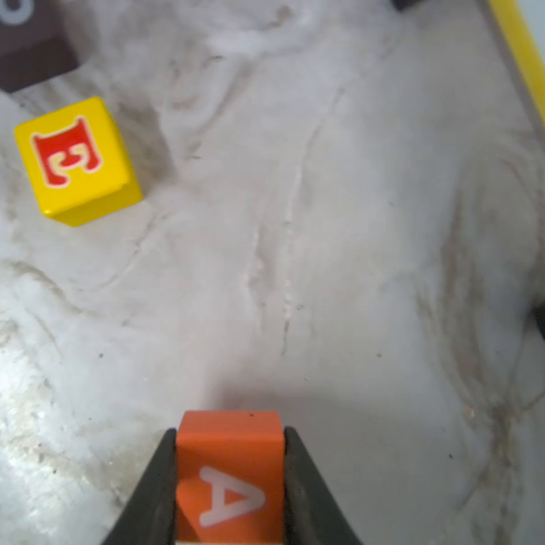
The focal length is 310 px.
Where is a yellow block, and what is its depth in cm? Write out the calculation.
Pixel: (71, 148)
Opposite edges: (31, 181), (124, 147)
Size in pixels = sqrt((124 - 31)^2 + (181 - 147)^2) = 99 px
Real size: about 3.0 cm
Distance from the camera = focal length * real size / size in pixels = 310 * 3.0 / 99 = 9.4 cm
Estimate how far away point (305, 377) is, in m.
0.12
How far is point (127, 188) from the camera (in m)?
0.10
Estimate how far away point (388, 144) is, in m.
0.12
